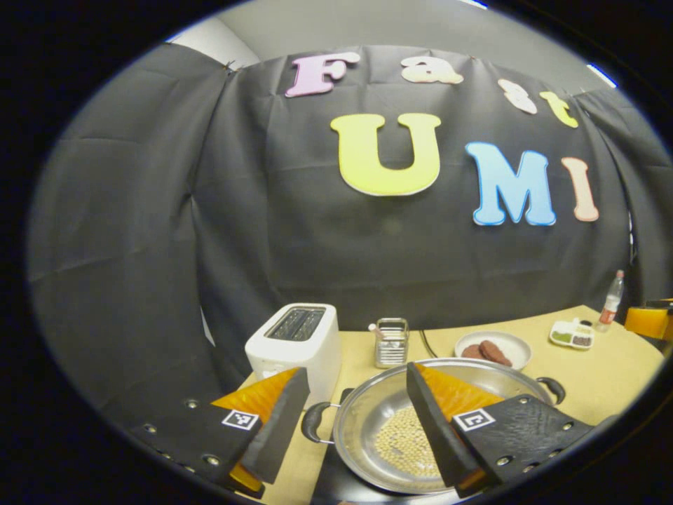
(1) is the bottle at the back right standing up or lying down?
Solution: the bottle is standing upright.
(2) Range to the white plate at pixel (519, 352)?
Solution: 40.3 cm
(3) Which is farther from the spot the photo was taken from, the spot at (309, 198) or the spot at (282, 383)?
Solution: The spot at (309, 198)
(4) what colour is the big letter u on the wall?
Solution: yellow
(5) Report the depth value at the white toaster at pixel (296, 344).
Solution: 33.6 cm
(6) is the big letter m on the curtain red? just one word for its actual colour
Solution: blue
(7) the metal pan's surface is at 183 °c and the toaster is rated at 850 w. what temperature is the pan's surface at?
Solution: 183 °c
